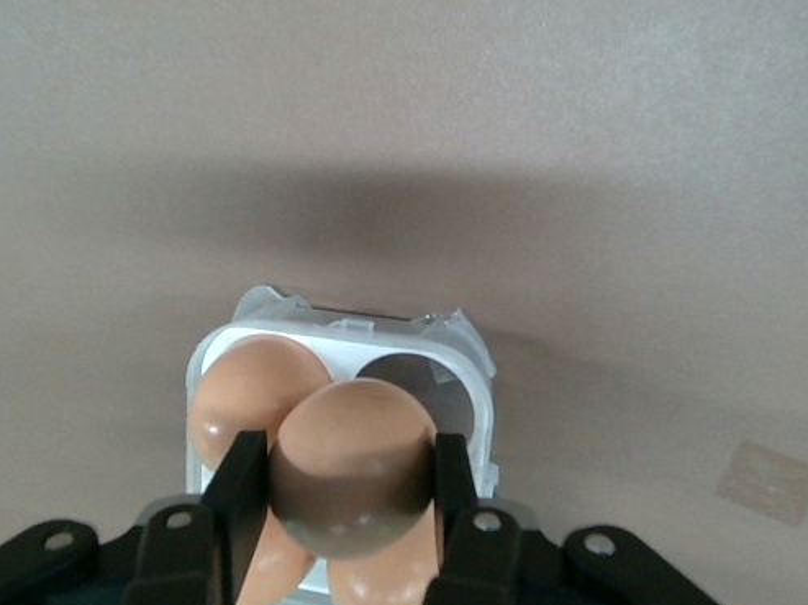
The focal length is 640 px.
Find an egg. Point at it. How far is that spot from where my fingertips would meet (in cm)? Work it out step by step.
Where the fingertips would meet: pixel (354, 469), depth ≈ 16.4 cm
Egg: pixel (349, 464), depth ≈ 14.3 cm
Ahead = object depth - fingertip depth = 14.3 - 16.4 = -2.1 cm
Right of the fingertips ≈ 0.0 cm
Down from the fingertips ≈ -0.9 cm
Straight-line distance = √(ahead² + right² + down²) = √((-2.1)² + 0.0² + (-0.9)²) = 2.3 cm
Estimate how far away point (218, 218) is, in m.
0.239
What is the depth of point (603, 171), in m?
0.212
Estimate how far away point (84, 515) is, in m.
0.272
